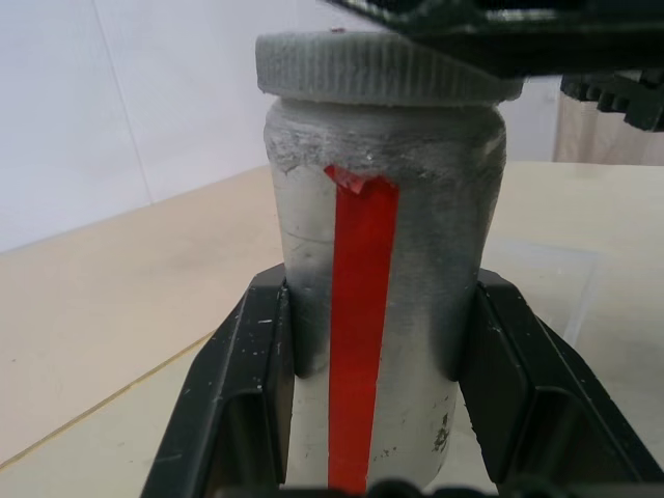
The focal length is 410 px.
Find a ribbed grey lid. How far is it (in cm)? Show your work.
Location: (344, 67)
Endpoints: (256, 63), (483, 73)
Size in pixels = sqrt((483 - 256)**2 + (73 - 63)**2) = 227 px
Real size ~ 3.4 cm
Depth = focal length * real size / size in pixels = 410 * 3.4 / 227 = 6.1 cm
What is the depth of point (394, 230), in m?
0.06
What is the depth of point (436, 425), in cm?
9.0
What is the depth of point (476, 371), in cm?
7.8
